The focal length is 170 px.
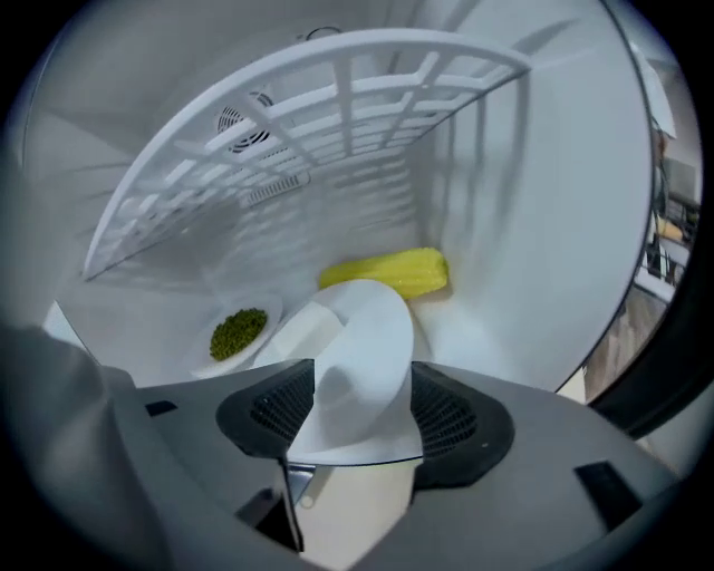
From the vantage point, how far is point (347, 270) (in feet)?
0.636

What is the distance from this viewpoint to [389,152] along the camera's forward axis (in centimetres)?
16.6

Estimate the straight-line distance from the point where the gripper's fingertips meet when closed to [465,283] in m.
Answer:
0.113

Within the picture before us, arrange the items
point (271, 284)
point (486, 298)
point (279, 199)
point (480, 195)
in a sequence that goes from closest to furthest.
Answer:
point (480, 195) → point (486, 298) → point (279, 199) → point (271, 284)

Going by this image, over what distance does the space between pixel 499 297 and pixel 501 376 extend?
54 millimetres

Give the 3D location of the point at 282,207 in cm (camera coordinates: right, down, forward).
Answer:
(-9.6, -9.4, 19.3)

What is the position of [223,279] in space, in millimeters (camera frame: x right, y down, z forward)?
(-216, -4, 228)

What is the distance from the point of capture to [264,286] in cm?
23.8

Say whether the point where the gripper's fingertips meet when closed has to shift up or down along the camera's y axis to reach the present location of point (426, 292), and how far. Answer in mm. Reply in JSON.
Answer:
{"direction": "up", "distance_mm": 42}

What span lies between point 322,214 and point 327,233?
0.025 metres

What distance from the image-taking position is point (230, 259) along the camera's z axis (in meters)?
0.216

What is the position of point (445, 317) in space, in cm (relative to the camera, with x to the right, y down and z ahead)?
(8.0, 3.3, 14.4)

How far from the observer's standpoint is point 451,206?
12.0 centimetres

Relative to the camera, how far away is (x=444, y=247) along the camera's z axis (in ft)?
0.491

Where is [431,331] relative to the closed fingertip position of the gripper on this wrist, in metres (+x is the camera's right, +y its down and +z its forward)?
(0.070, -0.009, 0.031)

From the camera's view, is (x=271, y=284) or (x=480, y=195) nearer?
(x=480, y=195)

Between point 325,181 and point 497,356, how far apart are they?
239 millimetres

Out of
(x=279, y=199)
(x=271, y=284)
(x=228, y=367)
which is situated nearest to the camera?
(x=228, y=367)

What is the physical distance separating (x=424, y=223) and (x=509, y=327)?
135 millimetres

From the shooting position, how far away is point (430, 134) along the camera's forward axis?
0.106m

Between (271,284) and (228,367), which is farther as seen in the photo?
(271,284)

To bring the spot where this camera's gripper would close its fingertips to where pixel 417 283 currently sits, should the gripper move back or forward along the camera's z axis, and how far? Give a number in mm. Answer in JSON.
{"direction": "forward", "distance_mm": 46}

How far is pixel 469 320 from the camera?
128 millimetres

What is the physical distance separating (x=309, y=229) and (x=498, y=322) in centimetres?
21.7

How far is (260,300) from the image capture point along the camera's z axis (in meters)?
0.239

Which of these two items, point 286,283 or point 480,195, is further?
point 286,283

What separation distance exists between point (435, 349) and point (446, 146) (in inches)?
6.09
